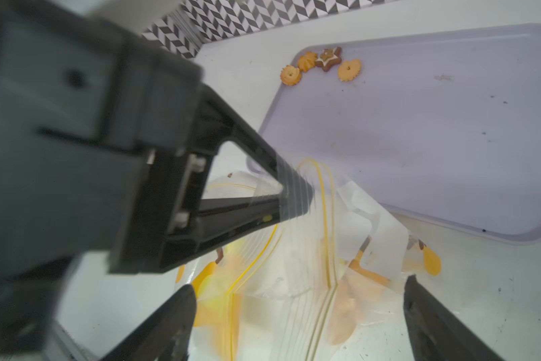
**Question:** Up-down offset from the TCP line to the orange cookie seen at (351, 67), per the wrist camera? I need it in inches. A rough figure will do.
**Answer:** Shift 2 in up to line up.

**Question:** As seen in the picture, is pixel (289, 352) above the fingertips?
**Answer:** No.

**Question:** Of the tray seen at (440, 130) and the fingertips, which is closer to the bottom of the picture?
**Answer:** The fingertips are nearer the bottom of the picture than the tray seen at (440, 130).

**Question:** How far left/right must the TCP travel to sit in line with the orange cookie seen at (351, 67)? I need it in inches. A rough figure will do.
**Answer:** I'd say 5 in right.

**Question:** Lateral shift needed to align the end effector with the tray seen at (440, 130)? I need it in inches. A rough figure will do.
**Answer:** Estimate: 8 in right.

